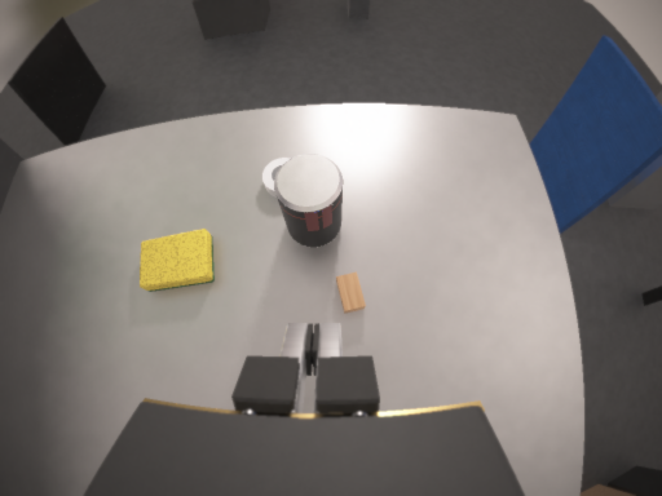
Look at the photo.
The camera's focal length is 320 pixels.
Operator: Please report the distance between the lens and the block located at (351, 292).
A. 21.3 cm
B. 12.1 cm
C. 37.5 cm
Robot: C.
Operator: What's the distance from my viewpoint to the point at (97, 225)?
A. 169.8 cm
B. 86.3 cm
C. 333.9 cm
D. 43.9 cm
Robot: D.
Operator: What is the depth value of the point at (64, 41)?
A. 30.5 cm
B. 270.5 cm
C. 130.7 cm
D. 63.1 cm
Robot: C.
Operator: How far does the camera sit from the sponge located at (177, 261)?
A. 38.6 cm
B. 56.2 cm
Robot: A.
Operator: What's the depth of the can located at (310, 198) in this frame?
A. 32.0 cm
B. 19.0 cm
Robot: A.
